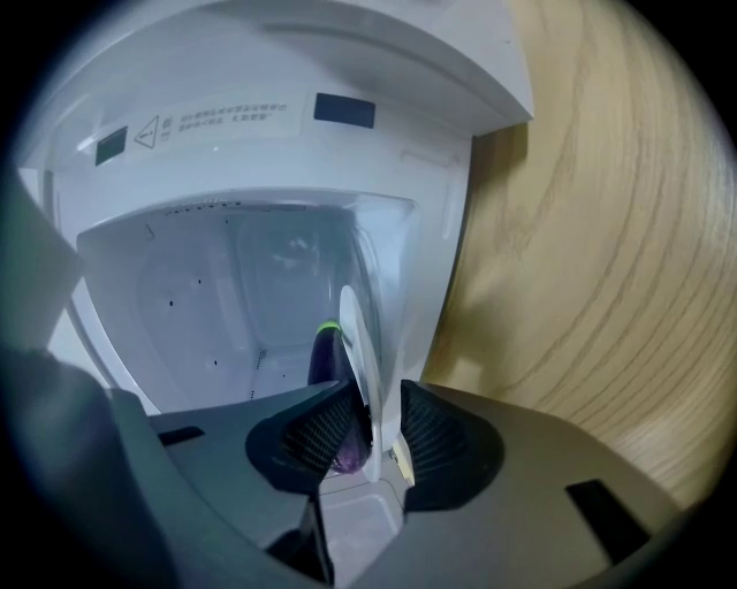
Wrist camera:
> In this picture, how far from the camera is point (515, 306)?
8.0 cm
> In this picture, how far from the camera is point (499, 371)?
9.0 cm
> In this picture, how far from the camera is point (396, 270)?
10.6 cm
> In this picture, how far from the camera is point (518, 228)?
7.3 cm
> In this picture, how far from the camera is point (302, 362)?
32.6 cm
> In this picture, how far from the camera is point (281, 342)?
33.8 cm
